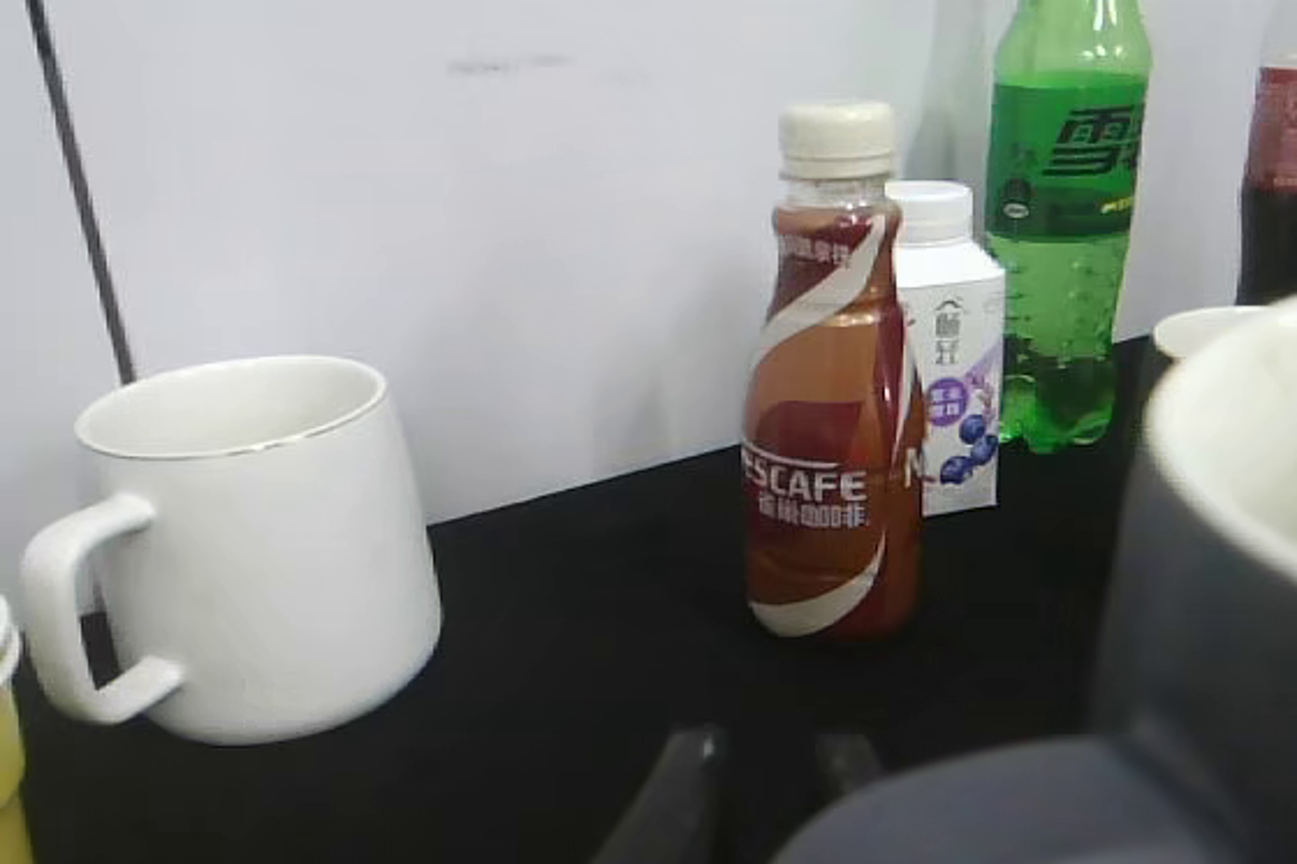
- Hooking the white mug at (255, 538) and towing it rightward across the picture would take it which way, toward the centre or away from the centre?
- toward the centre
- If a laser dot intended for the green soda bottle at (1073, 68) fell on the white mug, would the dot be off to the right or left of where it should be?
- left
- Which arrow key, left or right, moves a cursor on this image from the green soda bottle at (1073, 68) toward the handle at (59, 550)?
- left
- Would it be incorrect to say the green soda bottle at (1073, 68) sits farther from the lens than the handle?
- no
